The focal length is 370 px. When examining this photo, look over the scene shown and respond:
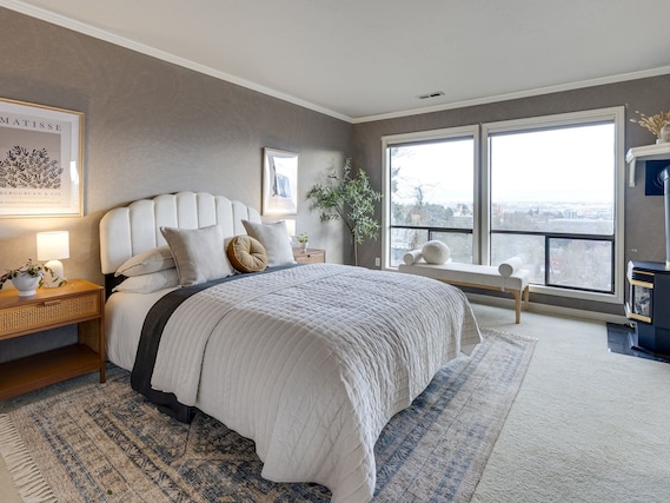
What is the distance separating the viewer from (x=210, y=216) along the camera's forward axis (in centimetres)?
372

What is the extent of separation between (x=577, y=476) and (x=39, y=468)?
2622mm

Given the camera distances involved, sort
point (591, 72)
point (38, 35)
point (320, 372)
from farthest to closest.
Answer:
point (591, 72)
point (38, 35)
point (320, 372)

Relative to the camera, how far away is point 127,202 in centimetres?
324

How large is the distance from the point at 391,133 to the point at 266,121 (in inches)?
83.5

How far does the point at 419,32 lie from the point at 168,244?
262 cm

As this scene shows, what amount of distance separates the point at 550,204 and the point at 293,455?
4.44 metres

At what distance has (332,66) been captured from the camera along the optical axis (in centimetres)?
380

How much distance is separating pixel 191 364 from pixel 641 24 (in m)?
4.08

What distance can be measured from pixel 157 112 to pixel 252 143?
1.17 meters

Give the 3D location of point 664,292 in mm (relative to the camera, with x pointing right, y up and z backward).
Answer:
(2875, -360, -3369)

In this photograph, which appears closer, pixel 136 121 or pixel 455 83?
pixel 136 121

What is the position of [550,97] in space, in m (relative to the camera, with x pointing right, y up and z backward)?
(2.56, 1.84, -4.54)

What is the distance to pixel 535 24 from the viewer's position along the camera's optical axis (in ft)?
9.66

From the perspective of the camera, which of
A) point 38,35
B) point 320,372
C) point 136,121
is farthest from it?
point 136,121

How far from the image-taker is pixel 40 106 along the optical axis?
8.76 feet

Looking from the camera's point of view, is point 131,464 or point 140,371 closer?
point 131,464

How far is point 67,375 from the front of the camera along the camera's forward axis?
249cm

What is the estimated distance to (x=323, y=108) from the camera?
539cm

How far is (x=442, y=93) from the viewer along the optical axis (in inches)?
185

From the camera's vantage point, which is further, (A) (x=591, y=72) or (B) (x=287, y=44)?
(A) (x=591, y=72)

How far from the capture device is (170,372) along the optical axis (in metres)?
2.16

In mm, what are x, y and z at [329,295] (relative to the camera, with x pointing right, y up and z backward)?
(-42, -287, -2467)
